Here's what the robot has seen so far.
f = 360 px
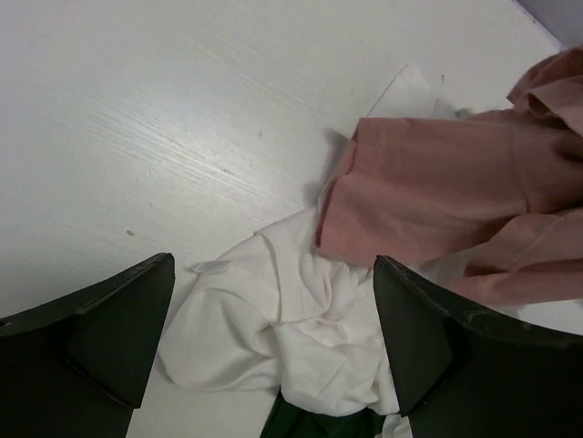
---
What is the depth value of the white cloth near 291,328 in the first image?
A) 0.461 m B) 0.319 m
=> B
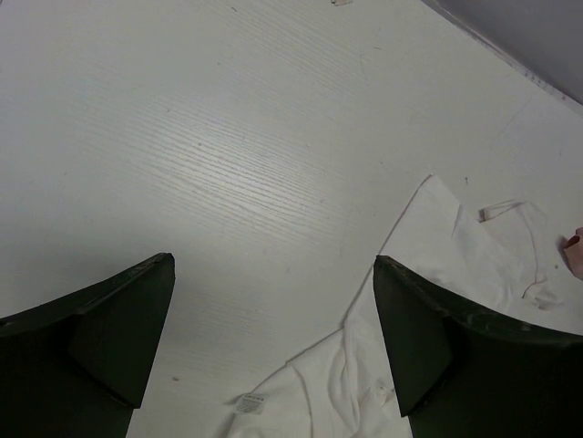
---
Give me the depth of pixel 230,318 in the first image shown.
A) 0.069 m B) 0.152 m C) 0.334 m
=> C
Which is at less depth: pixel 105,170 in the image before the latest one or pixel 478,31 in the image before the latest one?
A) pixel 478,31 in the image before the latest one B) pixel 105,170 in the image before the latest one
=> B
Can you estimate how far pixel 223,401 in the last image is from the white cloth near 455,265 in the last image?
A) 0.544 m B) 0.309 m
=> B
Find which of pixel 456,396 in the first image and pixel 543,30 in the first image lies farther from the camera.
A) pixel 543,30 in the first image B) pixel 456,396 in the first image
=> A
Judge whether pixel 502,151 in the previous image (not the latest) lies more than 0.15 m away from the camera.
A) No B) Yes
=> B
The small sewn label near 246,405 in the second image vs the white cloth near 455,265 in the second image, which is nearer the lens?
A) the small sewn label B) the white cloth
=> A
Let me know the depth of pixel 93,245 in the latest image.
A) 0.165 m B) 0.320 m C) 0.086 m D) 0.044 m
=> B
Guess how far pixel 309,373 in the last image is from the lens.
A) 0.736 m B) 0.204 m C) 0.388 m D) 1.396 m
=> C
